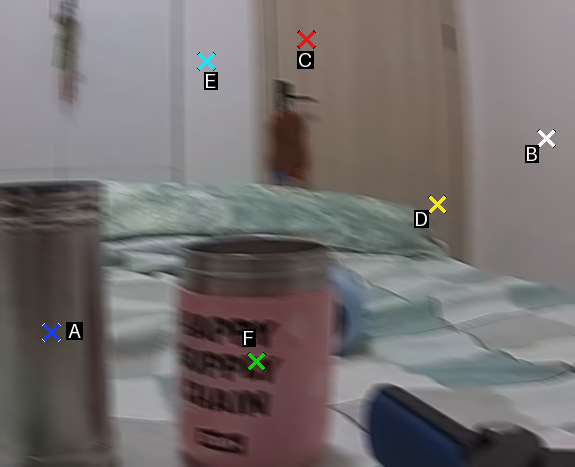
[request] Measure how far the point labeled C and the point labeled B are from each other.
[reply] 1.01 m
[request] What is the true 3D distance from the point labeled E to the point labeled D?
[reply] 1.11 m
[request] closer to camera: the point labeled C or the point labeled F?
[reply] the point labeled F
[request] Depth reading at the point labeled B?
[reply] 2.15 m
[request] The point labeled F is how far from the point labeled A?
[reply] 0.09 m
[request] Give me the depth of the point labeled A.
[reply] 0.26 m
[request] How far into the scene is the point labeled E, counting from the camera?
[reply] 2.33 m
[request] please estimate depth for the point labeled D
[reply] 2.60 m
